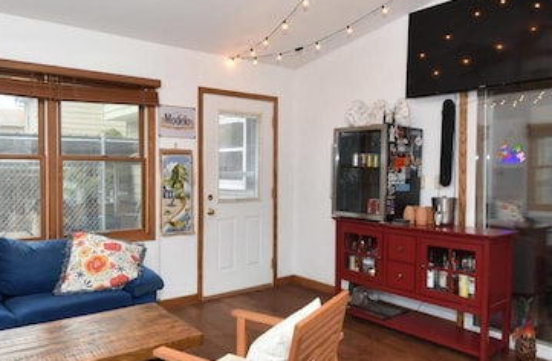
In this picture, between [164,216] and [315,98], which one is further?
[315,98]

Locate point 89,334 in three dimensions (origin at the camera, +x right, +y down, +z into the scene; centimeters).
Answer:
(-100, 82, 228)

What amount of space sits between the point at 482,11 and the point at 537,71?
65cm

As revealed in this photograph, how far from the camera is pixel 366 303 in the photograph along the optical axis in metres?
4.15

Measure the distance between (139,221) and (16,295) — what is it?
1.30m

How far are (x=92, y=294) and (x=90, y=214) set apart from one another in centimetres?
97

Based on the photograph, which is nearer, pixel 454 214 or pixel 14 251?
pixel 14 251

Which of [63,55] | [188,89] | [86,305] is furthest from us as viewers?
[188,89]

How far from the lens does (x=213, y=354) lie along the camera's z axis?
3.19m

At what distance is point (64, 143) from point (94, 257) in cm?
109

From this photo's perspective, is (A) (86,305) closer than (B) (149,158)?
Yes

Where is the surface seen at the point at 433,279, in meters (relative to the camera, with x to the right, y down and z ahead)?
(1.17, 0.75, 3.52)

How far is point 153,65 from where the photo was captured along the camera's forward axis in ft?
13.3

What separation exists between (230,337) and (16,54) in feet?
9.08

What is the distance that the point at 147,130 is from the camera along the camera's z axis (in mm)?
4065

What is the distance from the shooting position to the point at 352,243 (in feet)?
13.6

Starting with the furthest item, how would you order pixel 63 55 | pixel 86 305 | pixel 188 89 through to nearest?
pixel 188 89, pixel 63 55, pixel 86 305

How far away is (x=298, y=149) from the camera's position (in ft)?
17.2

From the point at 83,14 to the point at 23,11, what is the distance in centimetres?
43

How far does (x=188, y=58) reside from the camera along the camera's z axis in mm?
4286

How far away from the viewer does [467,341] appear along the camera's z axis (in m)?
3.43

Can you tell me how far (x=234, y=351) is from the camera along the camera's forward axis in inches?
129

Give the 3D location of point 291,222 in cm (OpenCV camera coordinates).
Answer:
(15, 49, 524)
